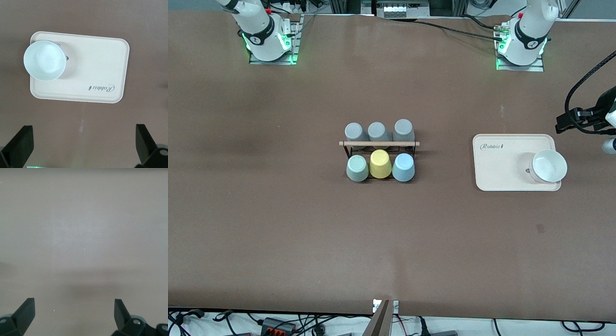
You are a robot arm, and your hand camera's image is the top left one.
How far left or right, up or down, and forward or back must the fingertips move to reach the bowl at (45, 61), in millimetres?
left 148 millimetres, up 34 millimetres, forward 372 millimetres
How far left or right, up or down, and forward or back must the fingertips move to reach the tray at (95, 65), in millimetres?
right 6 millimetres, up 17 millimetres, forward 402 millimetres
